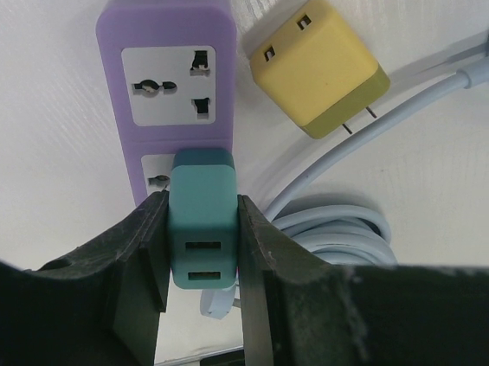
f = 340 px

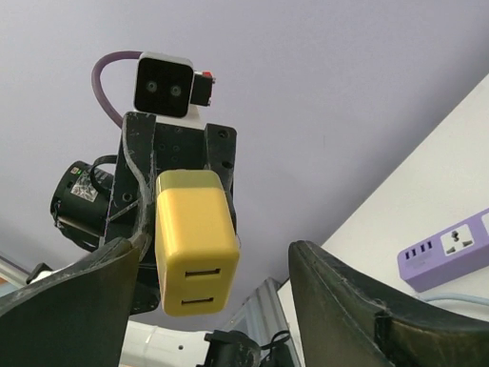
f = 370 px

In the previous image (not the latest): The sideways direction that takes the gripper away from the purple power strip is right.
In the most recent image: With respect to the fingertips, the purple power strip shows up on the right side of the frame.
